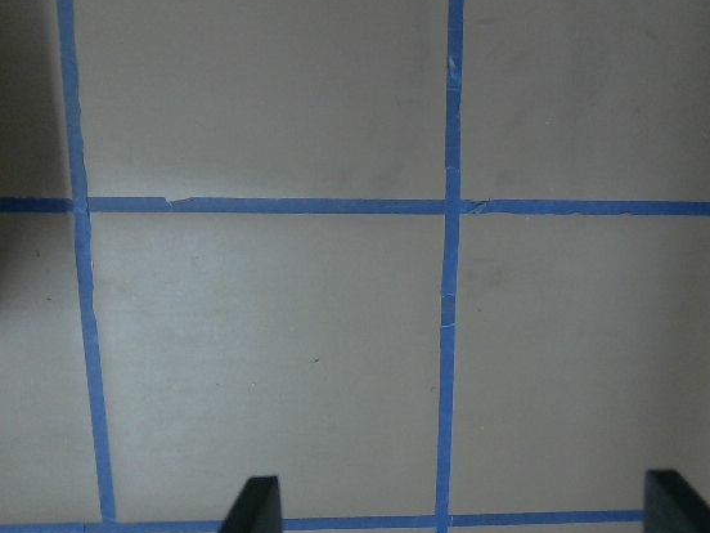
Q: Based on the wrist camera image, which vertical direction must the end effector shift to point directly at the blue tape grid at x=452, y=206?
Up
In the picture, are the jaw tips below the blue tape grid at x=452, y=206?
Yes
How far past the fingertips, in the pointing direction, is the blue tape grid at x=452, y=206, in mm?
270 millimeters
